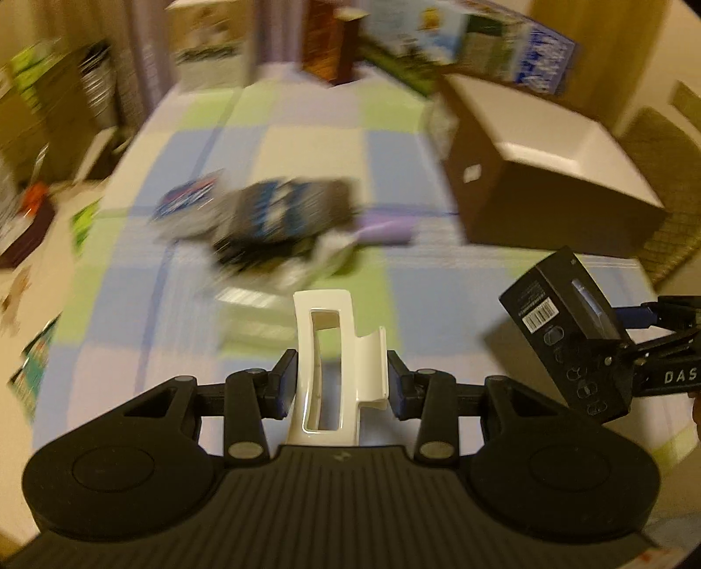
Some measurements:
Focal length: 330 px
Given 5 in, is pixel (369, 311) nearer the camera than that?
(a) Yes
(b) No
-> (b) No
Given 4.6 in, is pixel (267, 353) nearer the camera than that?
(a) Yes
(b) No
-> (b) No
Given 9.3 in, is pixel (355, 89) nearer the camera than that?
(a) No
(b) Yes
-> (a) No
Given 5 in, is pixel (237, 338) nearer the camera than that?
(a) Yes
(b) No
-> (b) No
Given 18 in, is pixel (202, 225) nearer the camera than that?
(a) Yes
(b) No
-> (a) Yes
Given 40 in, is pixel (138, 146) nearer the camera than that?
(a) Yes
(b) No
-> (a) Yes
